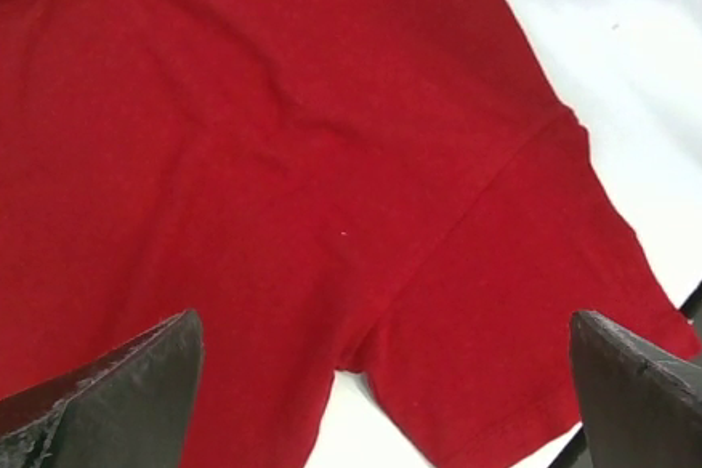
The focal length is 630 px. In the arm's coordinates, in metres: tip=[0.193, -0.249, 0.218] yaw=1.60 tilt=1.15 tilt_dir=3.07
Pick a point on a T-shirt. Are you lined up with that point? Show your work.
T-shirt: at (242, 93)
Spot straight below the gripper: (311, 377)
Gap right in the picture ≈ -0.044 m
Gap up in the picture ≈ 0.164 m
Picture right, in the arm's axes = (cos(yaw), sin(yaw)) = (cos(1.60), sin(1.60)) = (-0.029, 1.000)
Picture up, in the arm's axes = (-sin(yaw), cos(yaw)) = (-1.000, -0.029)
Move = gap right × picture right + gap up × picture up = -0.044 × (-0.029, 1.000) + 0.164 × (-1.000, -0.029) = (-0.163, -0.049) m
Target = tip + move = (0.193, -0.249) + (-0.163, -0.049) = (0.030, -0.298) m
Distance to move = √((-0.163)² + (-0.049)²) = 0.170 m
Lined up (within 0.02 m)? 0.170 ≥ 0.02, so no
